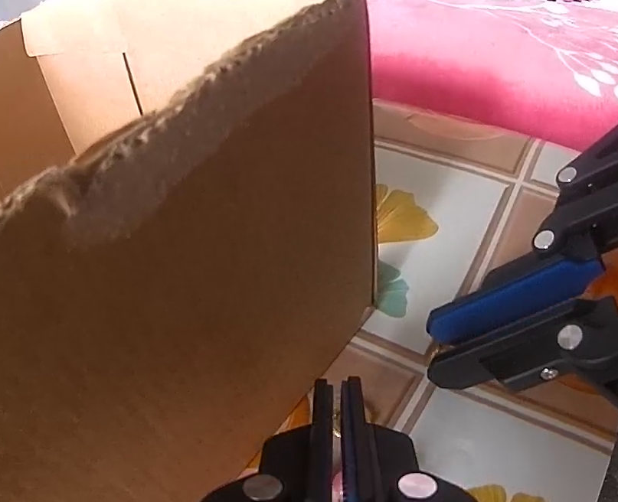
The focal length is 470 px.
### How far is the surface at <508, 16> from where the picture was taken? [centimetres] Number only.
31.2

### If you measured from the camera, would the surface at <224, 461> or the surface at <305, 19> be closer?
surface at <305, 19>

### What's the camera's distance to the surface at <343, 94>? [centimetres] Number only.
10.2

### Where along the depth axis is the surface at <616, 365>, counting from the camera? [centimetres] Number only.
9.2

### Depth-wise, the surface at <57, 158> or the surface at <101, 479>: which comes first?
surface at <101, 479>

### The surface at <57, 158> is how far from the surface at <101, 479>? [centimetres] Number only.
22.1

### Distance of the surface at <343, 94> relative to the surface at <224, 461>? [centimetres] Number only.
9.8

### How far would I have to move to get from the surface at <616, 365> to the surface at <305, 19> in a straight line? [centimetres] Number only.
10.2

